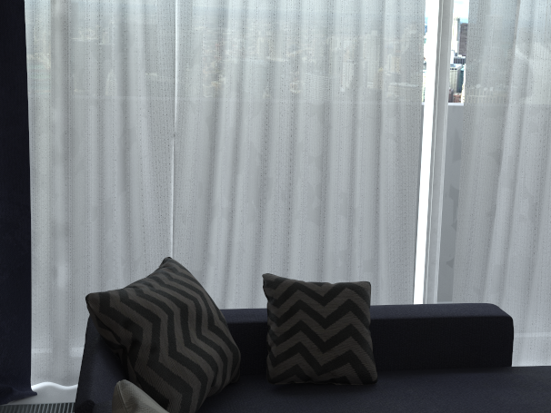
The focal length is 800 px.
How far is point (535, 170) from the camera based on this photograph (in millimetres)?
3703

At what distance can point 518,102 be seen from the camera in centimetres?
364

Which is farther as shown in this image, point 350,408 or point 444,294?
point 444,294

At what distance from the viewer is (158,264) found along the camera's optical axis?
355cm

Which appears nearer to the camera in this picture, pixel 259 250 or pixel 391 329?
pixel 391 329

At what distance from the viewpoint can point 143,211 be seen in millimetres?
3512

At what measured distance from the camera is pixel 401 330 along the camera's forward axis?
3.09m

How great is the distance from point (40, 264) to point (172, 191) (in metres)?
0.65

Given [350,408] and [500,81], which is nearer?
[350,408]

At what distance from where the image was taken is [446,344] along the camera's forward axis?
3134 mm

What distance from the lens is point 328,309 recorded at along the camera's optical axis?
2921mm

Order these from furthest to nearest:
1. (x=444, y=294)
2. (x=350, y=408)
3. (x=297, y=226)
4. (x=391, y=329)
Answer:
(x=444, y=294) > (x=297, y=226) > (x=391, y=329) > (x=350, y=408)

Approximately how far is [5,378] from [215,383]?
128cm

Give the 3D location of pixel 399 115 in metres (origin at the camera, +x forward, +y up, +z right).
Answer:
(3.59, 0.41, 0.56)

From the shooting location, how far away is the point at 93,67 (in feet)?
11.0

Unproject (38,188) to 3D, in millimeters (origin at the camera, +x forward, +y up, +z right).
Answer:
(3388, 78, -1000)

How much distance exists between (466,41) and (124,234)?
1.83m

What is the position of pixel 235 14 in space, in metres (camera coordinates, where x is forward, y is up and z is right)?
(3.42, 0.83, -0.17)

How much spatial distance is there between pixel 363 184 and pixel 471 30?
0.84 meters

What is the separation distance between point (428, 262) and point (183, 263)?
117cm

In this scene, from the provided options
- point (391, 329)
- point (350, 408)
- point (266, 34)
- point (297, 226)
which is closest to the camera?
point (350, 408)

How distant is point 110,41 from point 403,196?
147 centimetres

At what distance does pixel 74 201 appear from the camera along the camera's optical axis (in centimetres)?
340
